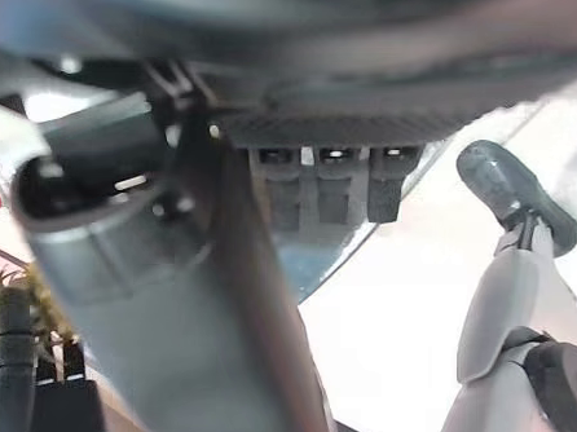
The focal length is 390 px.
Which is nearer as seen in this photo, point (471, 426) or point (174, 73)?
point (174, 73)

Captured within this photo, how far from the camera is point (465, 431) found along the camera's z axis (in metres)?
0.23

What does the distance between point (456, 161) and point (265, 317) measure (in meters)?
0.59

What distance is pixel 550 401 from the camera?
0.777ft

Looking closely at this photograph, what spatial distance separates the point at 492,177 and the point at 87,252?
0.60 m

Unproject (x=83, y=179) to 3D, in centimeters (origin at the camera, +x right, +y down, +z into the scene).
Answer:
(-2.9, -0.5, 5.6)

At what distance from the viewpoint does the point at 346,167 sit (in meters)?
0.12

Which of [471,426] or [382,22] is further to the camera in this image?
[471,426]

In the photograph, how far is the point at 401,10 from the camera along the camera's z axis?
1.71 inches

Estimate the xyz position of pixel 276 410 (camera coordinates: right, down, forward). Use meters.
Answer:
(-0.002, 0.033, 0.062)

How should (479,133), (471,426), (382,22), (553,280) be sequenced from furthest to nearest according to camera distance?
(479,133) > (553,280) > (471,426) > (382,22)

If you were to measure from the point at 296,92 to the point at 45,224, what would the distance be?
35 mm

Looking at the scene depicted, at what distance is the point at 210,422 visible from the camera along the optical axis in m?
0.06

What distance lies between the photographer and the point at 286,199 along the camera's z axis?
0.13m

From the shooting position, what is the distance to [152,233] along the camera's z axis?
1.83 inches

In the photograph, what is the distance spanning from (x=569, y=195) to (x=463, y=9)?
59.9 centimetres

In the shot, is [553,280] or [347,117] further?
[553,280]

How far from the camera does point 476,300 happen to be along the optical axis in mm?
348

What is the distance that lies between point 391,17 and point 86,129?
40mm

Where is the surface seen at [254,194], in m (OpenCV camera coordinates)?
(-0.006, -0.004, 0.067)

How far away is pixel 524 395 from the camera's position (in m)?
0.24

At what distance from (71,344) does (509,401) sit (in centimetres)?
29.2

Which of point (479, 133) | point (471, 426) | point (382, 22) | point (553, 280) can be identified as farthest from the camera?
point (479, 133)
